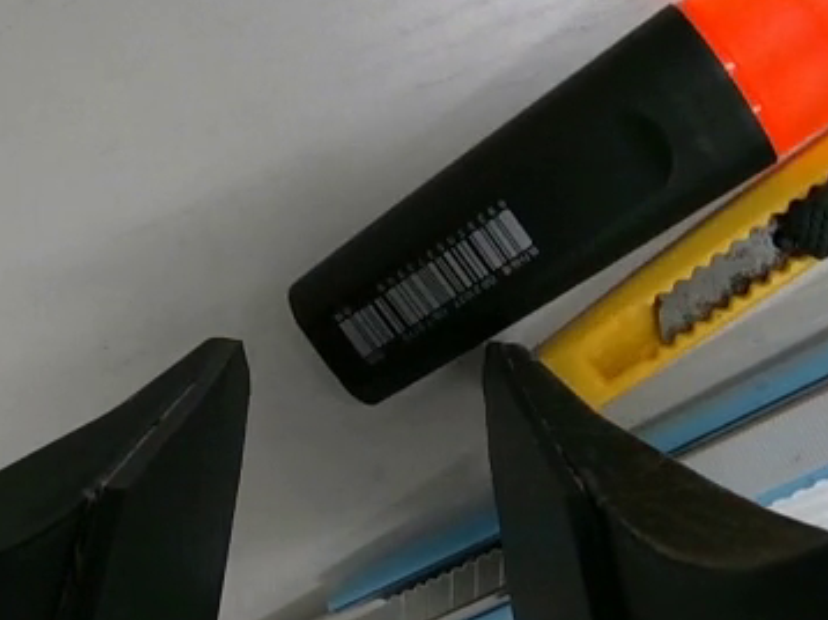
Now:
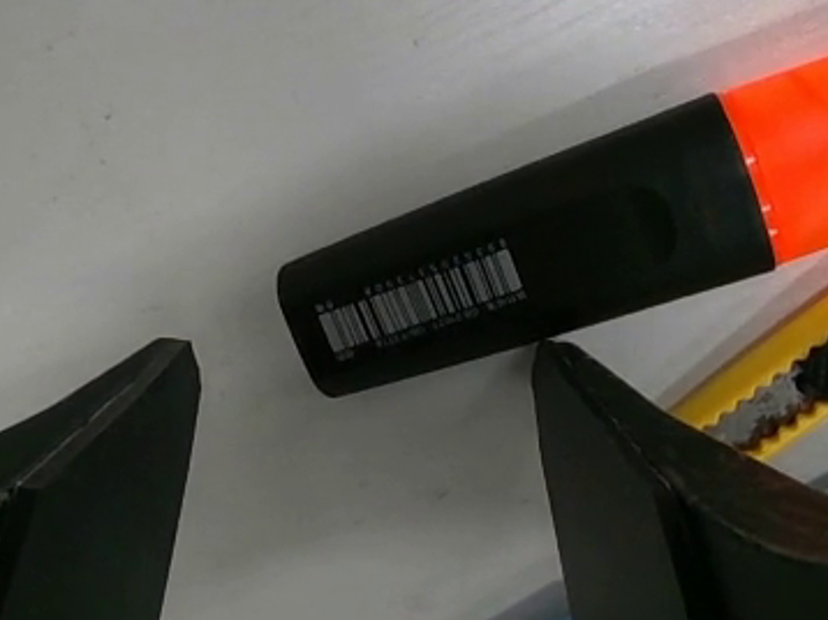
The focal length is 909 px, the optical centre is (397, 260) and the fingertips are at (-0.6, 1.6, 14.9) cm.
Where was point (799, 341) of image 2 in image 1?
[780, 193]
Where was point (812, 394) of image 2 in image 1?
[790, 249]
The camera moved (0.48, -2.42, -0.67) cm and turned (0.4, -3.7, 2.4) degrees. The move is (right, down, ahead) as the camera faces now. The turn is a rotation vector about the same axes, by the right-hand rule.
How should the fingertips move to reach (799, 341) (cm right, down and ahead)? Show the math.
In image 1: (780, 193)
Lens distortion: small
Without the rotation = (780, 193) rotated by (-0.4, 3.7, -2.4) degrees = (848, 180)
Parallax in y = 180 - 341 = -161 px
Pixels from centre = 180 - 260 = -80 px
Depth = (focal length * move down - pixels from centre * move ahead) / parallax = (909 * (-2.42) - (-80) * (-0.67)) / (-161) = (-2199.78 - 53.6) / (-161) = -2253.38 / (-161) = 14.0 cm
Right of the camera = (x - centre x) * depth / focal length = (799 - 397) * 14.0 / 909 = 6.2 cm
Down from the camera = (y - centre y) * depth / focal length = (341 - 260) * 14.0 / 909 = 1.2 cm
Offset = (right, down, depth) - fingertips = (6.2, 1.2, 14.0) - (-0.6, 1.6, 14.9) = (6.8, -0.4, -0.9) cm
Would the fingertips close on that exact spot? no
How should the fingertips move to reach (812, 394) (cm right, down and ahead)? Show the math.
In image 1: (790, 249)
Lens distortion: small
Without the rotation = (790, 249) rotated by (-0.4, 3.7, -2.4) degrees = (861, 237)
Parallax in y = 237 - 394 = -157 px
Pixels from centre = 237 - 260 = -23 px
Depth = (focal length * move down - pixels from centre * move ahead) / parallax = (909 * (-2.42) - (-23) * (-0.67)) / (-157) = (-2199.78 - 15.41) / (-157) = -2215.19 / (-157) = 14.1 cm
Right of the camera = (x - centre x) * depth / focal length = (812 - 397) * 14.1 / 909 = 6.4 cm
Down from the camera = (y - centre y) * depth / focal length = (394 - 260) * 14.1 / 909 = 2.1 cm
Offset = (right, down, depth) - fingertips = (6.4, 2.1, 14.1) - (-0.6, 1.6, 14.9) = (7.0, 0.5, -0.8) cm
Would the fingertips close on that exact spot? no
